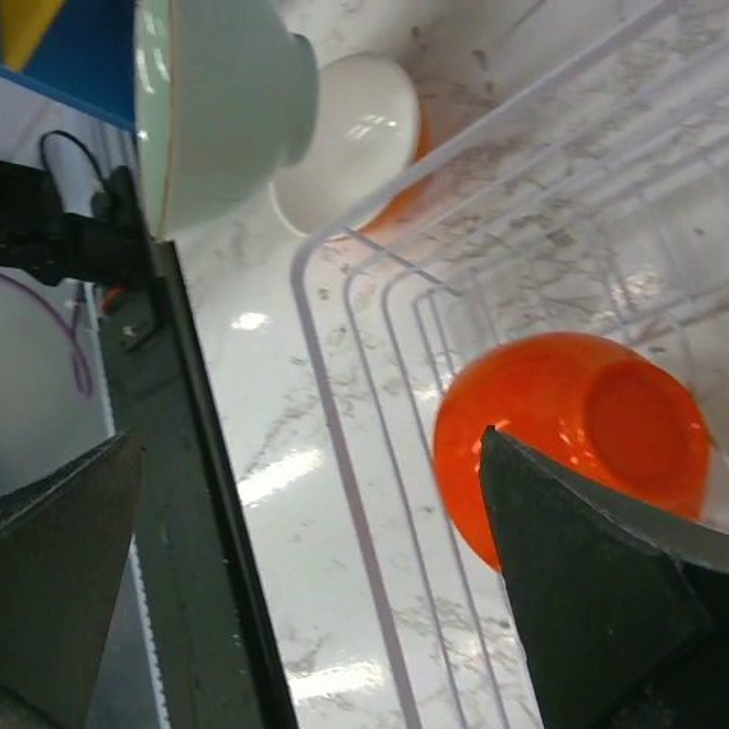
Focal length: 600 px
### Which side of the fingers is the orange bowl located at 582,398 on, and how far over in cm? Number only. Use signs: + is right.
+9.5

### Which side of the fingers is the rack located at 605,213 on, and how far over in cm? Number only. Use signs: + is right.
+15.7

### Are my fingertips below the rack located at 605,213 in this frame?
yes

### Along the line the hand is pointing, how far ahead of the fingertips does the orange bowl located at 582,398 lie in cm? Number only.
4.4

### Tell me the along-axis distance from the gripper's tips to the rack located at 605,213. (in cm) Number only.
18.5

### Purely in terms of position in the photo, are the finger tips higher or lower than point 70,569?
higher

